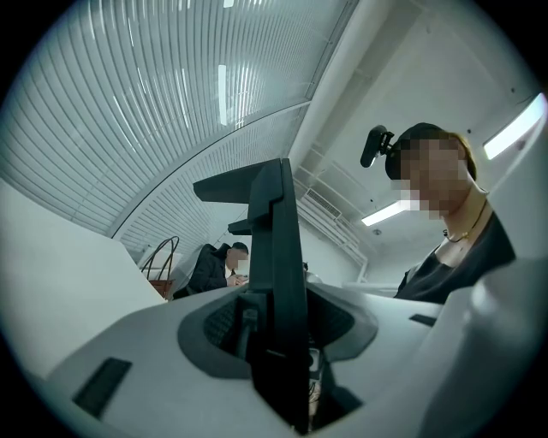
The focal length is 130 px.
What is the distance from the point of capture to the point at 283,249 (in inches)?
3.67

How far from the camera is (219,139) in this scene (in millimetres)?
486

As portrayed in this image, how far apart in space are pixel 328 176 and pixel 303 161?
2.047 feet

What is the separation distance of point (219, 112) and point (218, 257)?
3.551 feet

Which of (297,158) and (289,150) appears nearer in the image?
(289,150)

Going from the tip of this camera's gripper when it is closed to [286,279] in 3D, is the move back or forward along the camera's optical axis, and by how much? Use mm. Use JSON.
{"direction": "back", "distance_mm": 27}

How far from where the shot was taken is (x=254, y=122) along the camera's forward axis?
23.12 inches

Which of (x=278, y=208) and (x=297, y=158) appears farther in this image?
(x=297, y=158)

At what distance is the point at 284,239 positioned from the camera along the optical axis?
9.6cm

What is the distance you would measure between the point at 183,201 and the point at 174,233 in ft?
0.716

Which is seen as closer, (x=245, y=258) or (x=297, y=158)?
(x=245, y=258)

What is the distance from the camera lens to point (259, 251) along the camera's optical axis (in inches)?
4.06

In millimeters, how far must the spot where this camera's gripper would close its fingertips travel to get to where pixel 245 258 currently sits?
1173

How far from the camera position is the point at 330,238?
112.02 inches

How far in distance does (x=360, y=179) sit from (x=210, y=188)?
272.7 centimetres

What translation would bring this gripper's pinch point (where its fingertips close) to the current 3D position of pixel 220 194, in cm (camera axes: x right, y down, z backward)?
(-6.7, -8.2, -2.8)

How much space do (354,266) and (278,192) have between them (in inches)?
147.09

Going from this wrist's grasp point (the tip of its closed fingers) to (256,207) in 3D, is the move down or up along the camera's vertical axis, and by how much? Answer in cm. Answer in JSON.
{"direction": "up", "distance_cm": 6.4}

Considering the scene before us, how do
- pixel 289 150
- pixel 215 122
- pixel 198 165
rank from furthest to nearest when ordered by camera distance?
1. pixel 289 150
2. pixel 198 165
3. pixel 215 122

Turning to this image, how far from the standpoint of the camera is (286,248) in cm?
9.3

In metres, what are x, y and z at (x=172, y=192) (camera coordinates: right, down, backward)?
(-0.436, -0.120, -0.471)

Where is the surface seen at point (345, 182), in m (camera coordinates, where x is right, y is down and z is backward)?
(1.461, -0.755, -2.380)

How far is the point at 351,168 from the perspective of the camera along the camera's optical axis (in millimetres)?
2091

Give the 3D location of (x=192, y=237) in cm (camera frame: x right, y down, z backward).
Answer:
(-59.1, 12.9, -84.9)

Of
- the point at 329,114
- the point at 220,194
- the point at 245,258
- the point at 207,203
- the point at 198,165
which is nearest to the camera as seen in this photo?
the point at 220,194

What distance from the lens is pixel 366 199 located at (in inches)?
91.83

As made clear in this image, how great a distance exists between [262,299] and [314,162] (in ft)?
9.321
